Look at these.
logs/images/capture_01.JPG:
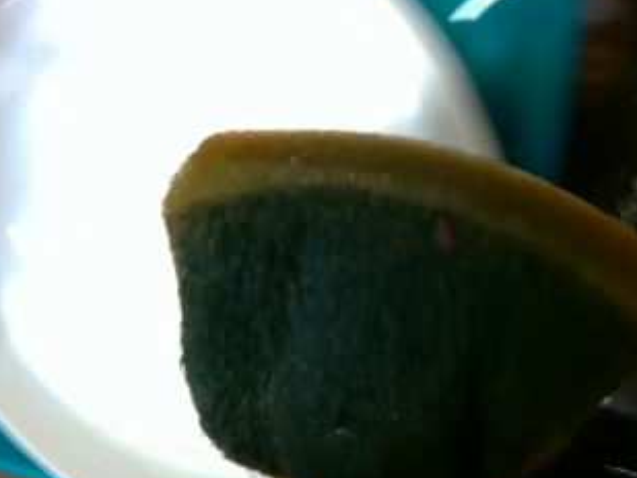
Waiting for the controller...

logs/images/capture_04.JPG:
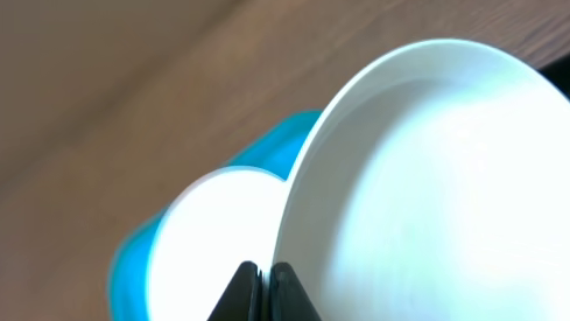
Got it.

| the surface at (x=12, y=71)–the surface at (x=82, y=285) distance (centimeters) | 27 |
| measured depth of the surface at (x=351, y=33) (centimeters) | 38 |
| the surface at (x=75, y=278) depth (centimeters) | 46 |
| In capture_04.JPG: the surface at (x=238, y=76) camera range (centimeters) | 44 |
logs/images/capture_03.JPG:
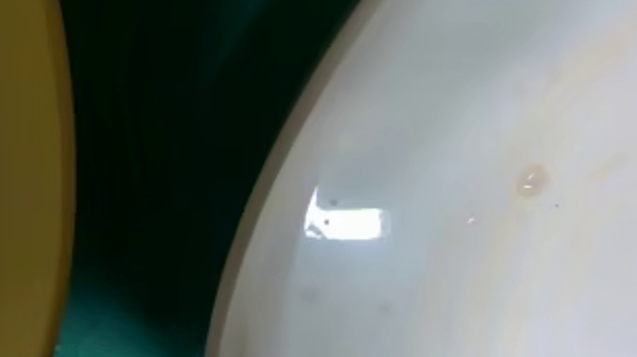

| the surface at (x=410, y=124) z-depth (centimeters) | 9 |
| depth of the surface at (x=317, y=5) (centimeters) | 8 |
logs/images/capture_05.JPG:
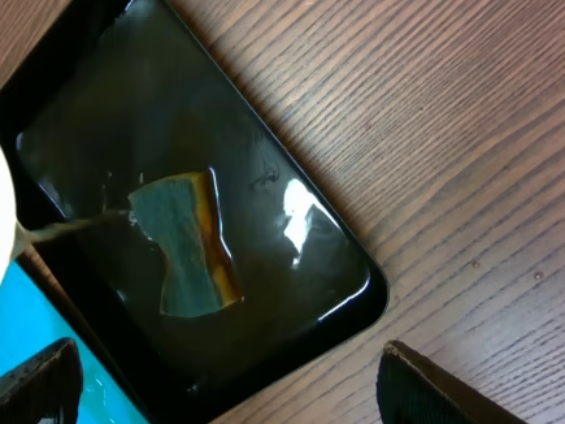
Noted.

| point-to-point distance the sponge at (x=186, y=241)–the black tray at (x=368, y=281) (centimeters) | 12 |
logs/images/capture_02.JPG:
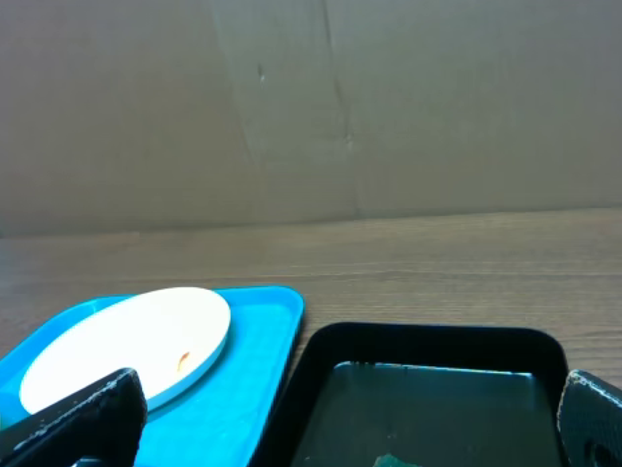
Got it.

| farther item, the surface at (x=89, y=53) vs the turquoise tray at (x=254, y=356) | surface at (x=89, y=53) |
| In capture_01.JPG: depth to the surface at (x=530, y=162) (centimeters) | 15 |
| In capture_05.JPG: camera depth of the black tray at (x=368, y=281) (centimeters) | 28 |
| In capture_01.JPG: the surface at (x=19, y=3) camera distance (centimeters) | 19 |
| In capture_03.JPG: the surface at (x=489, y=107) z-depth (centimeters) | 10 |
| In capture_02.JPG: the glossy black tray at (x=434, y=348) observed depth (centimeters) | 34 |
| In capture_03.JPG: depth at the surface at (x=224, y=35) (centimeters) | 8 |
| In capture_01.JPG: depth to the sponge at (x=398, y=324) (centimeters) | 7 |
